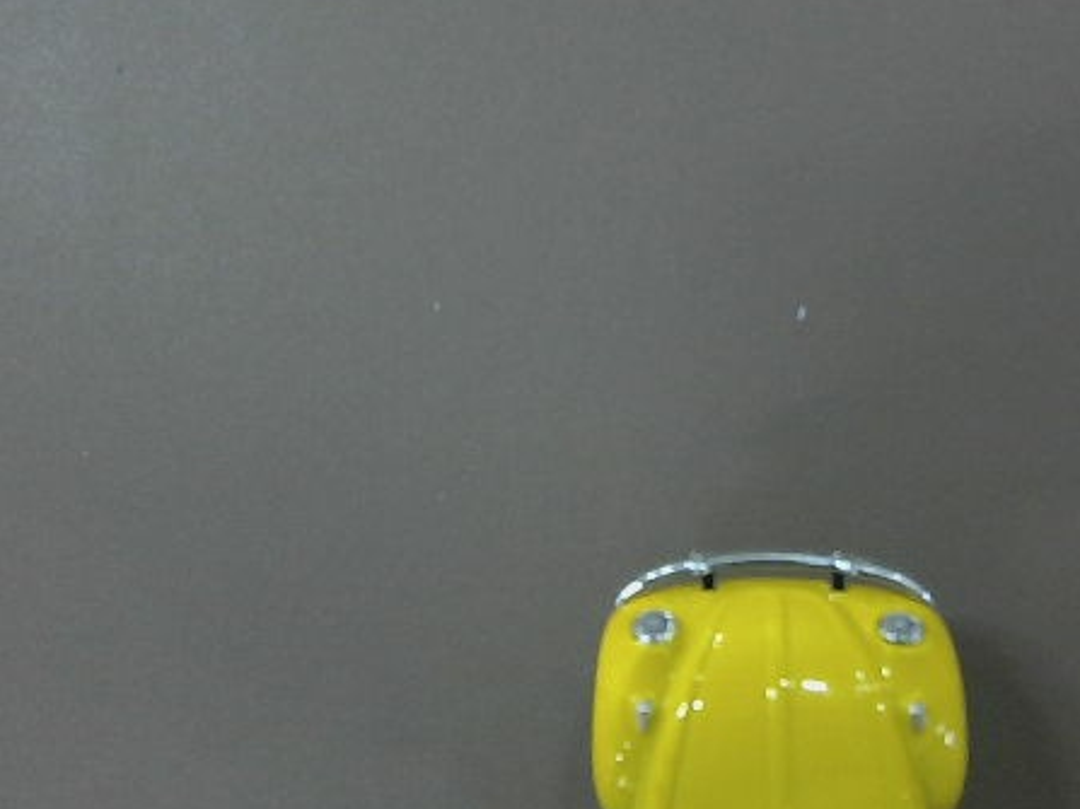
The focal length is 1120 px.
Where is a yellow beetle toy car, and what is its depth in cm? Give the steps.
Location: (776, 708)
Opposite edges: (593, 763), (965, 763)
Apparent size = 965 - 593 = 372 px
Real size ≈ 4.5 cm
Distance = focal length * real size / apparent size = 1120 * 4.5 / 372 = 13.5 cm
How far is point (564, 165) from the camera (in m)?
0.186
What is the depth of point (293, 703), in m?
0.178
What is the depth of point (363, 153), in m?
0.187
